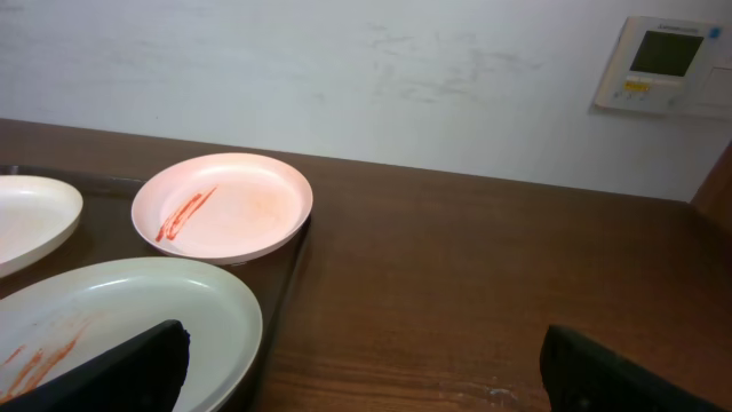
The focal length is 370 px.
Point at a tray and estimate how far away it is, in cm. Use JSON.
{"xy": [105, 240], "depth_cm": 38.7}
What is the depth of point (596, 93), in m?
0.563
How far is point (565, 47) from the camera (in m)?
0.534
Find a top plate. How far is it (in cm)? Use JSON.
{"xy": [222, 206], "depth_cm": 44.4}
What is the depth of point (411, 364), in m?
0.292
